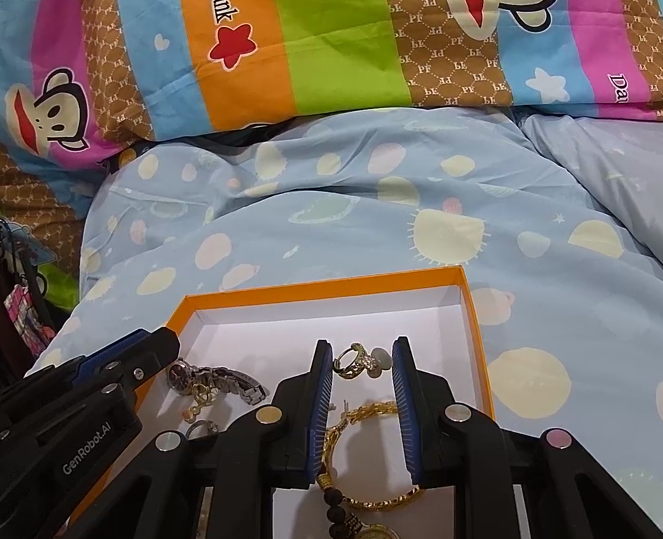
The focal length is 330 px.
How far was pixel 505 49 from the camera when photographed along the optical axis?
343mm

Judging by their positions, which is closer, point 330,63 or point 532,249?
point 532,249

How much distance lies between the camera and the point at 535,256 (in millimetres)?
204

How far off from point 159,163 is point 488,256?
51.0cm

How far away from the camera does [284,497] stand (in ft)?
0.436

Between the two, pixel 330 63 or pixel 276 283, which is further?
pixel 330 63

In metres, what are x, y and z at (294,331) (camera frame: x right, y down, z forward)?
(-0.025, 0.042, 0.224)

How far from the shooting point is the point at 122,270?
40.9 cm

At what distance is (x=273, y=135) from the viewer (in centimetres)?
46.4

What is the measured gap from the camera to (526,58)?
344mm

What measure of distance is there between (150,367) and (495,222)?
251 mm

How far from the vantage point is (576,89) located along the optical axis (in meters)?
0.330

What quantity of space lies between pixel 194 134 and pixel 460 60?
1.332 feet

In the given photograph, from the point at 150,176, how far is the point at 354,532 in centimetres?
55.9

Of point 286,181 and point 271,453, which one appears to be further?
point 286,181

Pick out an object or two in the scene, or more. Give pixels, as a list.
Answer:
- gold bracelet [361,416]
- dark bead bracelet [335,516]

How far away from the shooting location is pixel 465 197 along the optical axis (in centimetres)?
27.2

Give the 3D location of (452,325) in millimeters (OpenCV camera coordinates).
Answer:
(72, 34, 189)
